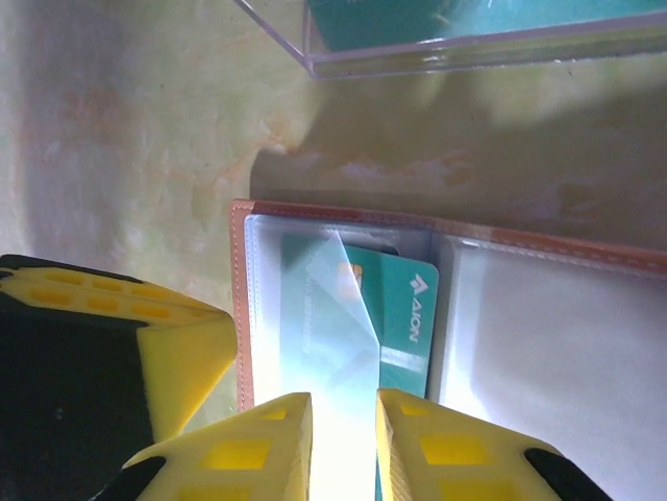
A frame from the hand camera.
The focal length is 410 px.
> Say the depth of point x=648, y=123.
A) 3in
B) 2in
A
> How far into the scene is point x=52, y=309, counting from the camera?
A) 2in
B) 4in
B
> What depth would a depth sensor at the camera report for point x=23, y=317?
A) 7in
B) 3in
B
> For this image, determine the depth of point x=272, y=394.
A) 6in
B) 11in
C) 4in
A
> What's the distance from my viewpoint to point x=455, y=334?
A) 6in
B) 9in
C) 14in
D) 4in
D
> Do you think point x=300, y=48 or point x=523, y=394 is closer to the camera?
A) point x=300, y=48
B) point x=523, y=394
B
